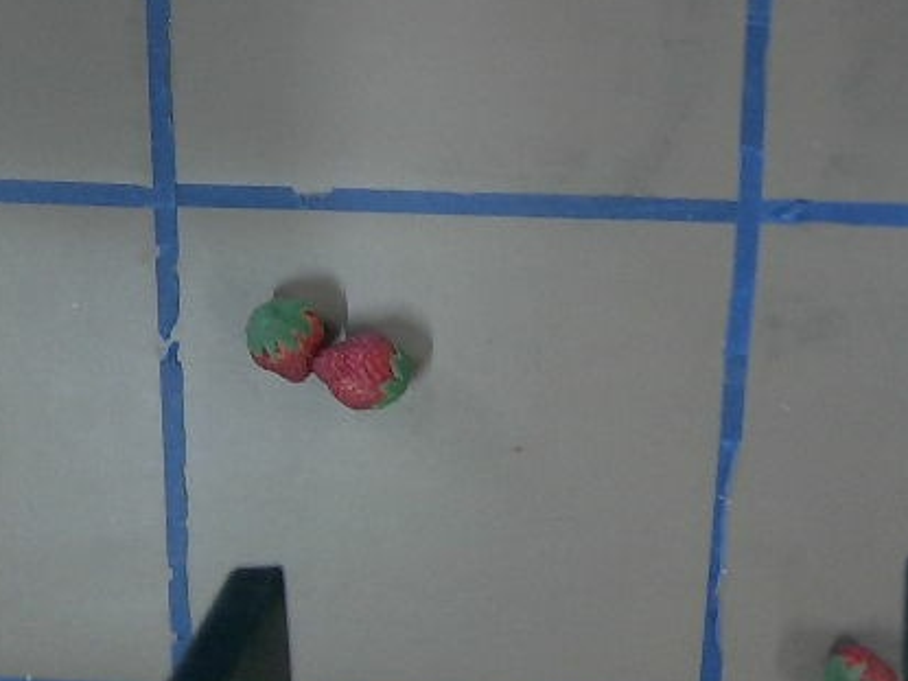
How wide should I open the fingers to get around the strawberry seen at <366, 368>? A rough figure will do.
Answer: That'd be about 0.03 m.
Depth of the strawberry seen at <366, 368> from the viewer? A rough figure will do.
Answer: Depth: 0.41 m.
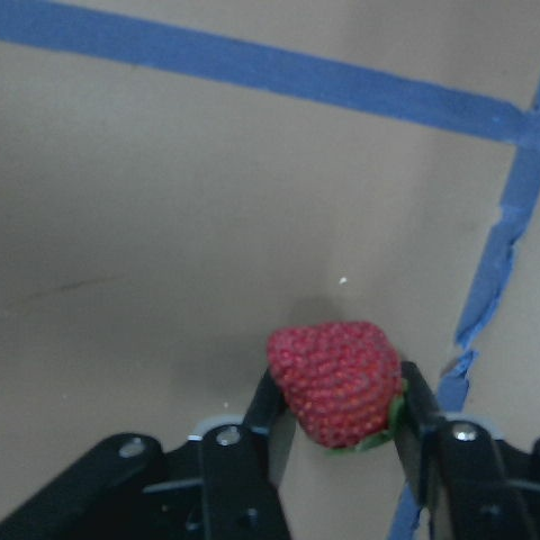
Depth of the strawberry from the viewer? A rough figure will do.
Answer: Depth: 0.13 m.
